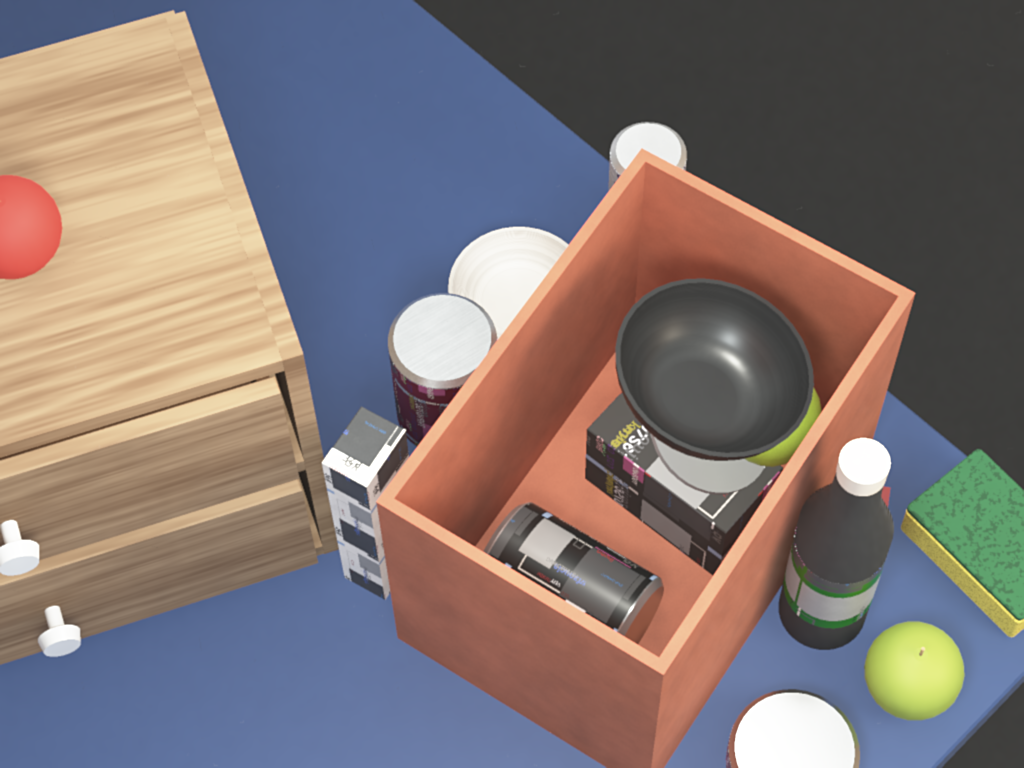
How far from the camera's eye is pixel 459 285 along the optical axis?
163.7cm

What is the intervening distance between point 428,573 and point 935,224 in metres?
1.251

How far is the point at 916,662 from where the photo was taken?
4.759ft

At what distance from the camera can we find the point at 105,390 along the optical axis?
1.300m

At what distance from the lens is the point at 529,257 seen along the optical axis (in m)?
1.658

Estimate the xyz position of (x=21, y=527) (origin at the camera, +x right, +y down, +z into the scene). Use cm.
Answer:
(-29.6, 8.6, 135.0)

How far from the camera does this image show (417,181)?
170.0 cm

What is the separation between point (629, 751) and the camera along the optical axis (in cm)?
142.6

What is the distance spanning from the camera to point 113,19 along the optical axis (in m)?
1.775

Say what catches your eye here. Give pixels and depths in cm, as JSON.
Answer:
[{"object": "can", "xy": [435, 356], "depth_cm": 150.3}, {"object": "sponge", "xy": [976, 536], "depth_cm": 151.6}]

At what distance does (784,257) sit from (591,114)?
3.750 ft

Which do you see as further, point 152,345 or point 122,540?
point 122,540

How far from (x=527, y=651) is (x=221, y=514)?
21.5cm

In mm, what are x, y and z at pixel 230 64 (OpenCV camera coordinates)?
(-220, -250, 1753)

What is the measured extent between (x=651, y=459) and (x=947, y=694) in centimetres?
24.6

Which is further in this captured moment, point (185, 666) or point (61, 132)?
point (185, 666)

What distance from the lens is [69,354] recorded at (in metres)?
1.312

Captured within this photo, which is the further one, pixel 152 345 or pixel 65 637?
pixel 65 637
